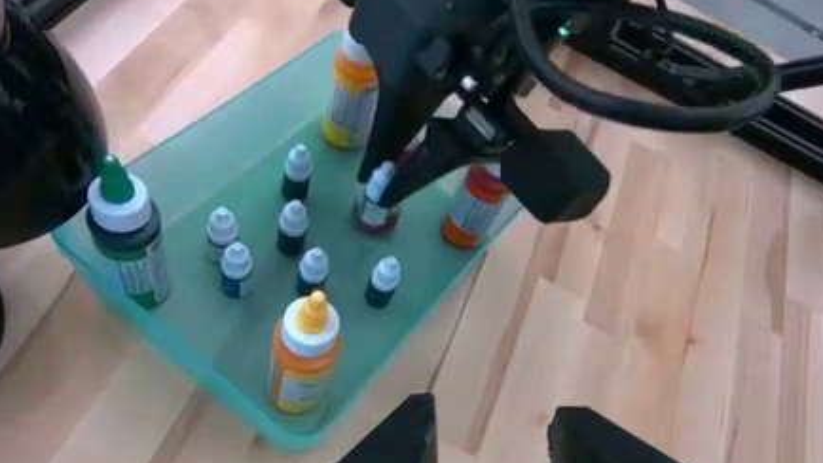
Should the robot shift its gripper right or left to close the space between the gripper and the green cap @ (118, 190)? Left.
Does steering the gripper right carry it away from the yellow cap @ (311, 317)? Yes.
Picture-wise, does getting the yellow cap @ (311, 317) to the green cap @ (118, 190) require moving it down or up? Up.
